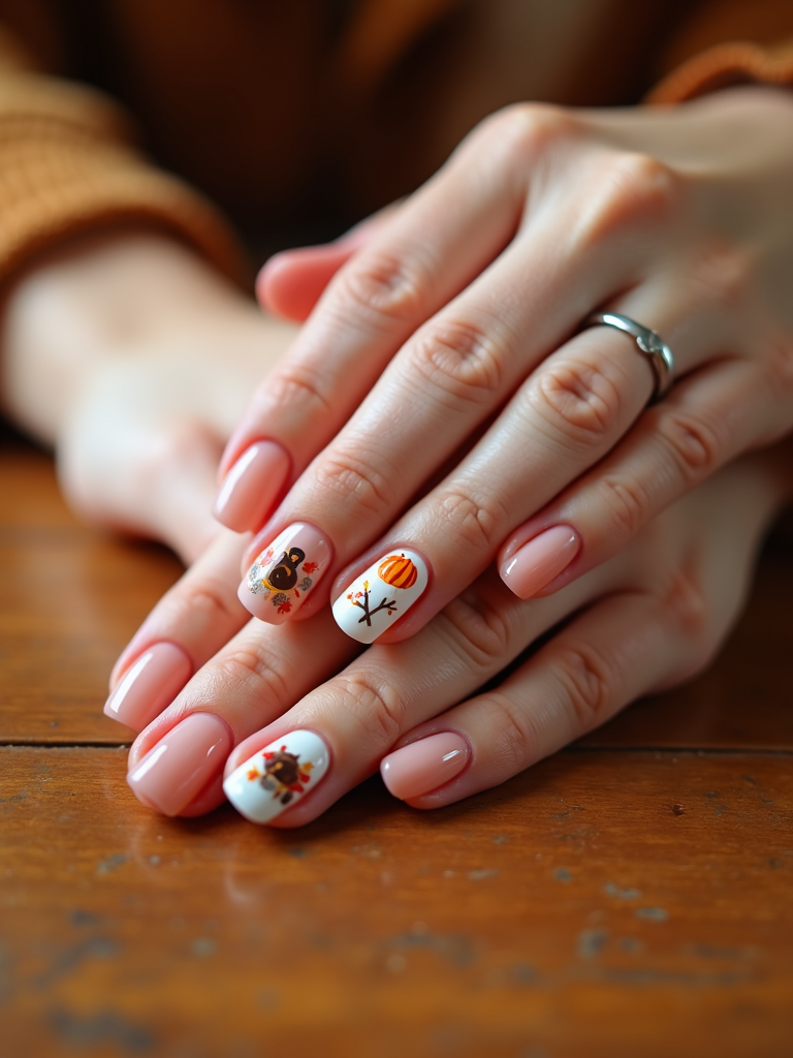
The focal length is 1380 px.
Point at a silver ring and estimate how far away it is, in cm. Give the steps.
Position in the image: (644, 346)
Edges: (607, 312), (672, 380)
Apparent span = √((672 − 607)² + (380 − 312)²) = 94 px
True span ≈ 1.7 cm
Distance = focal length × true span / apparent span = 1380 × 1.7 / 94 = 25.0 cm
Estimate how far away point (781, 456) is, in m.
0.30
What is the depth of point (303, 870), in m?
0.20
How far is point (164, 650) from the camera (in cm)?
23.9
